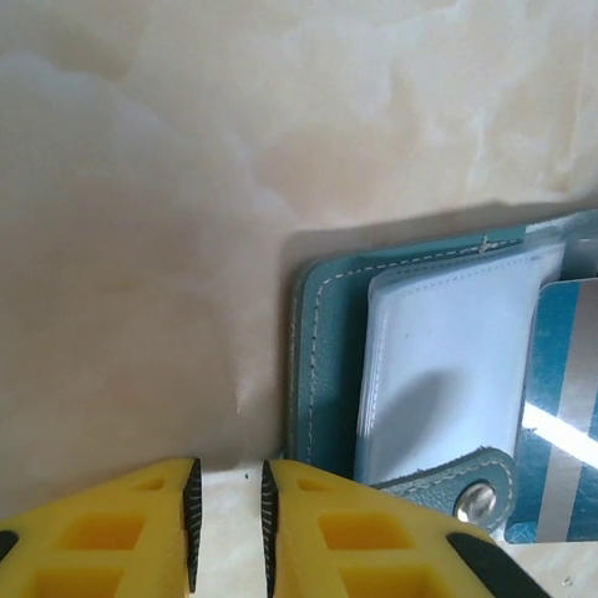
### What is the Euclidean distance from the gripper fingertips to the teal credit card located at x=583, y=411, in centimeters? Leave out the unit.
9.5

